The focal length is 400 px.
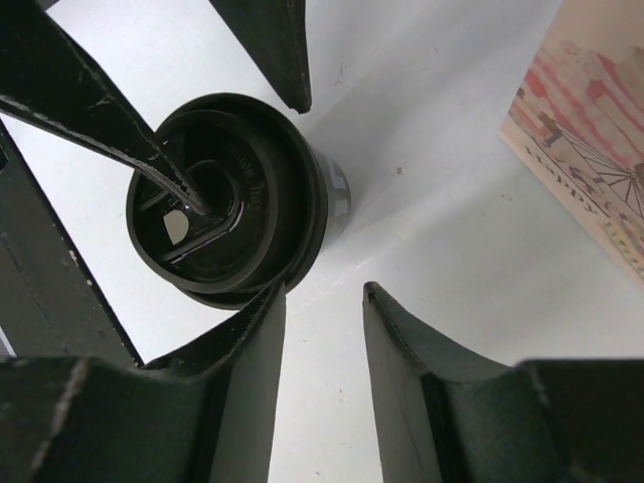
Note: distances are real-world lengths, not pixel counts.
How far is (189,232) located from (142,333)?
0.190m

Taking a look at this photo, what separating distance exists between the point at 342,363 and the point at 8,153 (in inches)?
13.26

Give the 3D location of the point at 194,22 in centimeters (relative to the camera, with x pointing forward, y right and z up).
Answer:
(26.6, -9.0, 15.1)

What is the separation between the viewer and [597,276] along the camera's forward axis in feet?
0.656

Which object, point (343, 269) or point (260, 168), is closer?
point (260, 168)

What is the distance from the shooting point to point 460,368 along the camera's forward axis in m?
0.070

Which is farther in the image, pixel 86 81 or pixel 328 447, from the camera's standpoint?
pixel 328 447

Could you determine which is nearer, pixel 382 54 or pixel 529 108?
pixel 529 108

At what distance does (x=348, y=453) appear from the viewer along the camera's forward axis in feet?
0.845

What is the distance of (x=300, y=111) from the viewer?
6.62 inches

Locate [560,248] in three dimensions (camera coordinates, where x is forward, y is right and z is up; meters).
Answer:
(0.204, 0.123, -0.002)

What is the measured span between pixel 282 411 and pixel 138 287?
0.479 feet

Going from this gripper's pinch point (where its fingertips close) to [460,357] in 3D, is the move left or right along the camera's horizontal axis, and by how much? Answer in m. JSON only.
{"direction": "right", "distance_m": 0.028}

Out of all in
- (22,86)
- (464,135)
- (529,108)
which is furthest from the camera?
(464,135)

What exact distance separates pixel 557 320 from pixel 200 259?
18.4 centimetres

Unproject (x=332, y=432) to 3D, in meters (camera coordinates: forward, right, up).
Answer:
(0.260, 0.004, -0.125)

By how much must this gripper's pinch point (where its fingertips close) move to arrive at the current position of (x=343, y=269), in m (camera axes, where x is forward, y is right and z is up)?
(0.097, 0.012, 0.001)

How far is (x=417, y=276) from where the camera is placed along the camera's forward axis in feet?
0.759

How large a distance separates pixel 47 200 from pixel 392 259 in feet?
0.966

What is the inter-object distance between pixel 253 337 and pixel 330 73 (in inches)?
7.60

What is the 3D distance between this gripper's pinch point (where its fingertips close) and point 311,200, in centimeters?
3.4

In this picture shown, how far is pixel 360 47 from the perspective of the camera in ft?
0.753

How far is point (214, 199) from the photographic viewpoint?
153 mm

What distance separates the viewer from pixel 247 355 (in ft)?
0.266

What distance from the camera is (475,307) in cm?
22.2

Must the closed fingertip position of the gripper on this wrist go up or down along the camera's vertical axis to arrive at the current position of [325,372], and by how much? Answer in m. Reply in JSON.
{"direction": "down", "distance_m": 0.067}

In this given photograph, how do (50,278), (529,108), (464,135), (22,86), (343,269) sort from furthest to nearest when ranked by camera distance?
(50,278) > (343,269) > (464,135) > (529,108) > (22,86)
